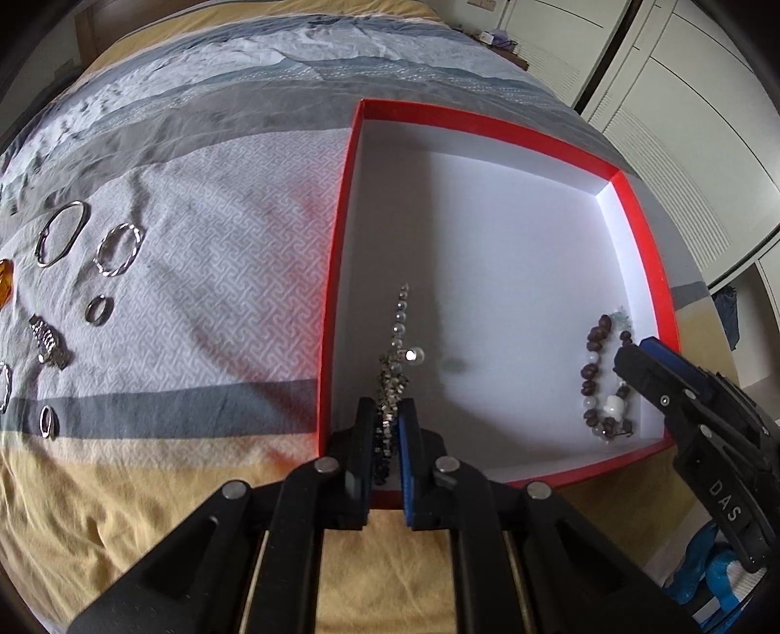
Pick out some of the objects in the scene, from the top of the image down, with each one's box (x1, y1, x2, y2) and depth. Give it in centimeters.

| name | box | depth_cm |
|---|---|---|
| red and white box | [317, 99, 679, 486] | 16.6 |
| brown beaded bracelet | [580, 314, 634, 440] | 13.1 |

